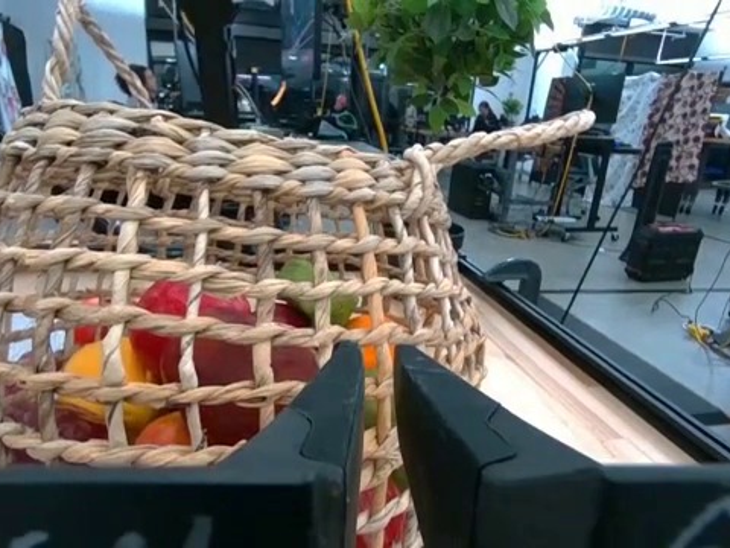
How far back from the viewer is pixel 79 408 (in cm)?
17.1

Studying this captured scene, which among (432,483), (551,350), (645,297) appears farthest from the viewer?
(645,297)

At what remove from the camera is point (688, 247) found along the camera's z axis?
12.669 ft

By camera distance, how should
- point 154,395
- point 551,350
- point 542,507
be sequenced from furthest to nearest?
point 551,350
point 154,395
point 542,507

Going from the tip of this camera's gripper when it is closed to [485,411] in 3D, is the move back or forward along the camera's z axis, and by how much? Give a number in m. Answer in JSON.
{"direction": "back", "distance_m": 0.036}

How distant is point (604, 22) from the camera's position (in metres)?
5.300

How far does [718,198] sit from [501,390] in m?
6.440

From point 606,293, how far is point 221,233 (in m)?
3.892

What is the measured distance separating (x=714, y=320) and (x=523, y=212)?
8.158ft

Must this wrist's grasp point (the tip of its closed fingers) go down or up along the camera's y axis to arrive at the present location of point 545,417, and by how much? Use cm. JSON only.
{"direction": "down", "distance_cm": 10.5}

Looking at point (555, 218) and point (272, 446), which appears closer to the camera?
point (272, 446)

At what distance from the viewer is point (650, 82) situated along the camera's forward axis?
5.209 meters

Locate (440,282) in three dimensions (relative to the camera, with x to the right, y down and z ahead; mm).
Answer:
(35, 4, 235)

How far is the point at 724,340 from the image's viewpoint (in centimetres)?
295.6

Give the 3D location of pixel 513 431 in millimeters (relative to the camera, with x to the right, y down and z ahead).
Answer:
(20, 21, 67)

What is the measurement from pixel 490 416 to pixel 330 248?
0.138 m

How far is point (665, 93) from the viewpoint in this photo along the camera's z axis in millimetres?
5192

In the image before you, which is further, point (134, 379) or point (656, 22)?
point (656, 22)

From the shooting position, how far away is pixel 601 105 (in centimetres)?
509.3

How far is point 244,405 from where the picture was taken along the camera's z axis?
0.171 metres

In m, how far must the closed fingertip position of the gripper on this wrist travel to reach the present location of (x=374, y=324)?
0.090

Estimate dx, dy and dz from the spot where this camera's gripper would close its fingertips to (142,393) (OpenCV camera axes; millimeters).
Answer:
(-80, 21, 53)

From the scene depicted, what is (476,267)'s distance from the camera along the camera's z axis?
765 mm

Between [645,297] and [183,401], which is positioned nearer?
[183,401]

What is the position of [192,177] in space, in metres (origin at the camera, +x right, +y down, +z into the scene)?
(-0.067, -0.038, 0.189)

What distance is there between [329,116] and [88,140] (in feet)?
4.630
